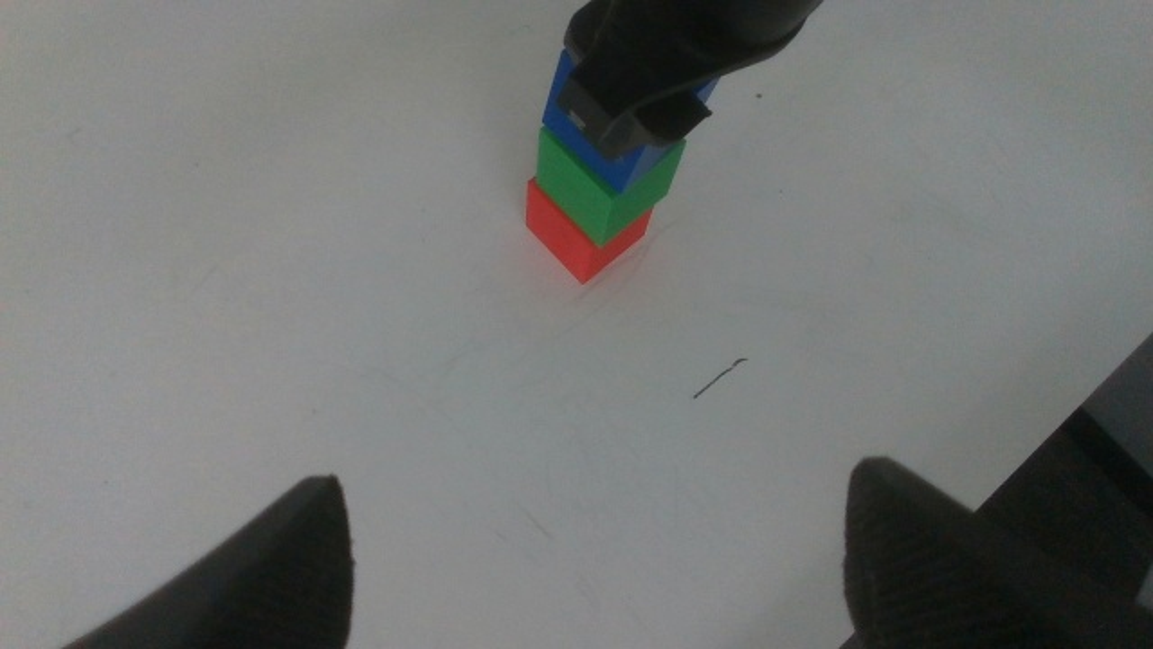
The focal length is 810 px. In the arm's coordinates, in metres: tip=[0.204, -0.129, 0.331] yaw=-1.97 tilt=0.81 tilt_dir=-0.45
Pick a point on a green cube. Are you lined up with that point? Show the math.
Green cube: pixel (591, 201)
Going straight down, the gripper lands at: (572, 644)
Gap right in the image ≈ 0.014 m
Gap up in the image ≈ 0.181 m
Image right, in the arm's axes = (cos(yaw), sin(yaw)) = (cos(-1.97), sin(-1.97)) = (-0.389, -0.921)
Image up, in the arm's axes = (-sin(yaw), cos(yaw)) = (0.921, -0.389)
Move = gap right * image right + gap up * image up = 0.014 * (-0.389, -0.921) + 0.181 * (0.921, -0.389) = (0.161, -0.083) m
Target = tip + move = (0.204, -0.129) + (0.161, -0.083) = (0.365, -0.212) m
Length of the move = sqrt(0.161^2 + (-0.083)^2) = 0.181 m
Lined up (within 0.02 m)? 0.181 >= 0.02, so no
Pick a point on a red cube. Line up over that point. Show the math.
Red cube: pixel (571, 246)
Going straight down, the gripper lands at: (572, 644)
Gap right in the image ≈ 0.006 m
Gap up in the image ≈ 0.191 m
Image right, in the arm's axes = (cos(yaw), sin(yaw)) = (cos(-1.97), sin(-1.97)) = (-0.389, -0.921)
Image up, in the arm's axes = (-sin(yaw), cos(yaw)) = (0.921, -0.389)
Move = gap right * image right + gap up * image up = 0.006 * (-0.389, -0.921) + 0.191 * (0.921, -0.389) = (0.174, -0.080) m
Target = tip + move = (0.204, -0.129) + (0.174, -0.080) = (0.378, -0.209) m
Length of the move = sqrt(0.174^2 + (-0.080)^2) = 0.192 m
Lined up already (within 0.02 m)? 0.192 >= 0.02, so no
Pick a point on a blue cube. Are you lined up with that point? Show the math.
Blue cube: pixel (588, 150)
Going straight down, the gripper lands at: (572, 644)
Gap right in the image ≈ 0.011 m
Gap up in the image ≈ 0.187 m
Image right, in the arm's axes = (cos(yaw), sin(yaw)) = (cos(-1.97), sin(-1.97)) = (-0.389, -0.921)
Image up, in the arm's axes = (-sin(yaw), cos(yaw)) = (0.921, -0.389)
Move = gap right * image right + gap up * image up = 0.011 * (-0.389, -0.921) + 0.187 * (0.921, -0.389) = (0.168, -0.083) m
Target = tip + move = (0.204, -0.129) + (0.168, -0.083) = (0.372, -0.212) m
Length of the move = sqrt(0.168^2 + (-0.083)^2) = 0.187 m
Lined up (within 0.02 m)? 0.187 >= 0.02, so no
